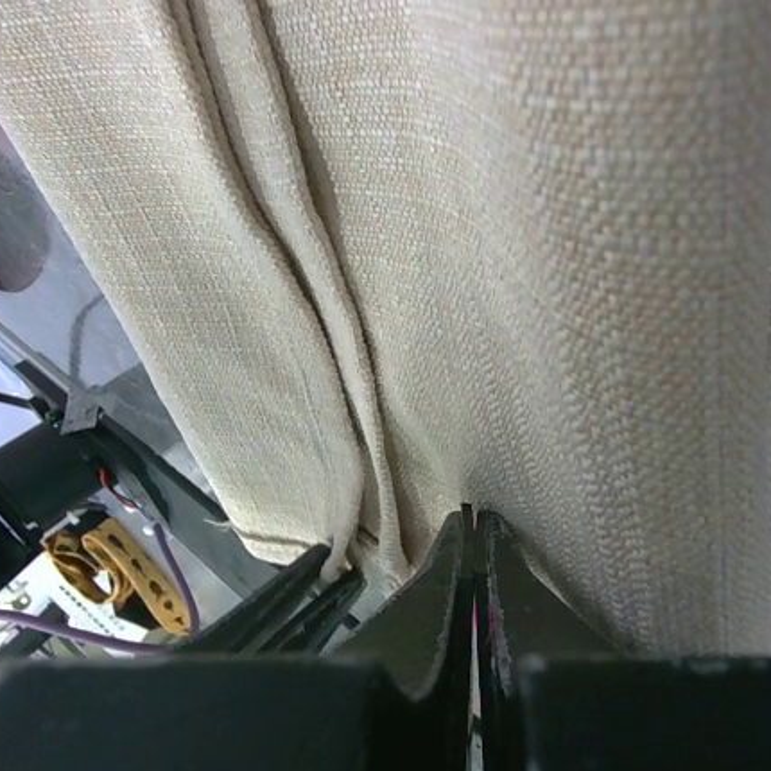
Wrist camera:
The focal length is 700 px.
What is the lateral distance, with direction, from the gripper tips to the cloth located at (x=427, y=255), in metres? Number only. Use signs: + is left. Answer: 0.007
How far ahead, along the approach direction, is the cloth located at (x=427, y=255) from the gripper fingers, in metres? Number only. Answer: 0.008
